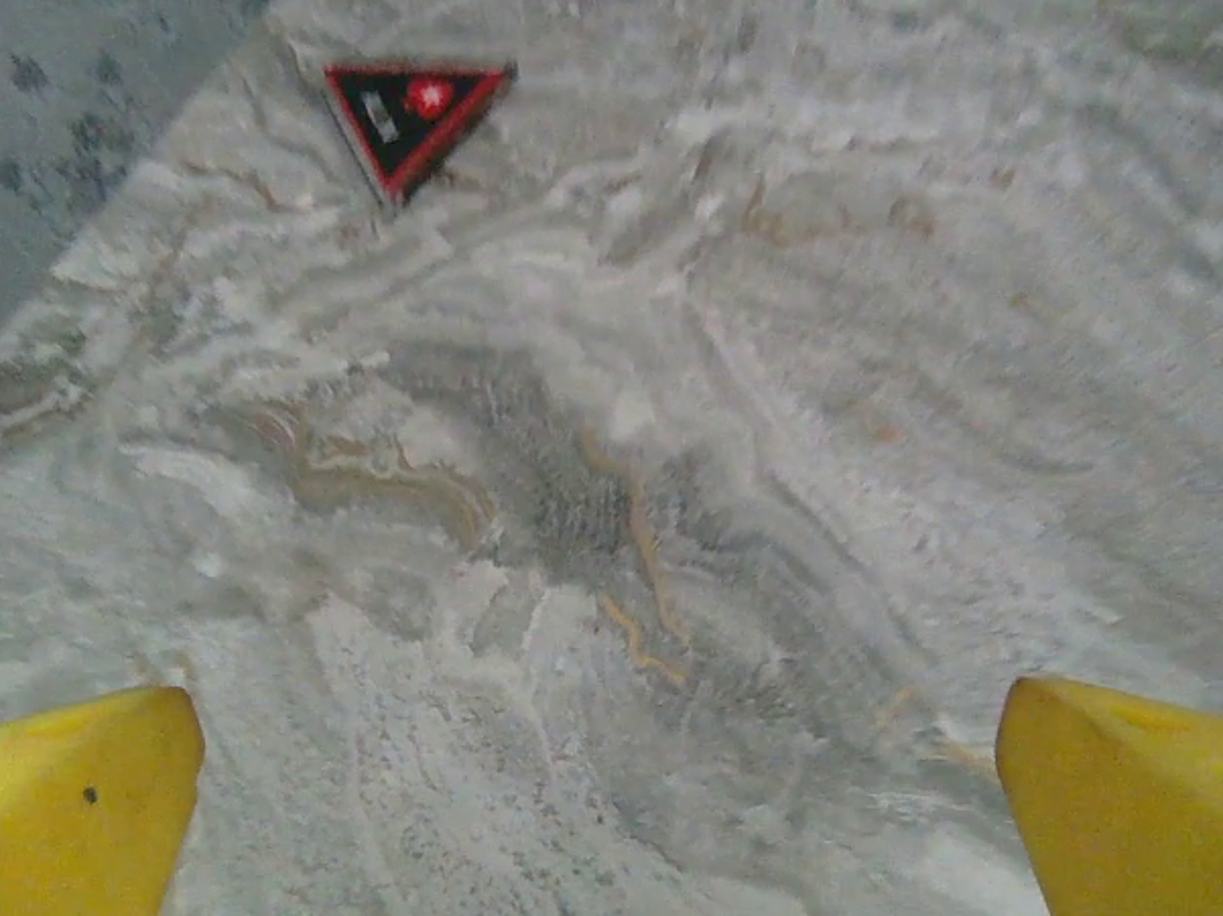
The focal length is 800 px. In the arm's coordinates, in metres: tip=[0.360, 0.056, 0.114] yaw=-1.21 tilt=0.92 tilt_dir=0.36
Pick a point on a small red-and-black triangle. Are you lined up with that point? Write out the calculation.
Small red-and-black triangle: at (413, 114)
Going straight down, the gripper lands at: (594, 779)
Gap right in the image ~ -0.058 m
Gap up in the image ~ 0.193 m
Image right, in the arm's axes = (cos(yaw), sin(yaw)) = (cos(-1.21), sin(-1.21)) = (0.353, -0.936)
Image up, in the arm's axes = (-sin(yaw), cos(yaw)) = (0.936, 0.353)
Move = gap right * image right + gap up * image up = -0.058 * (0.353, -0.936) + 0.193 * (0.936, 0.353) = (0.160, 0.122) m
Target = tip + move = (0.360, 0.056) + (0.160, 0.122) = (0.520, 0.178) m
Distance to move = sqrt(0.160**2 + 0.122**2) = 0.201 m
Lined up (within 0.02 m)? 0.201 >= 0.02, so no
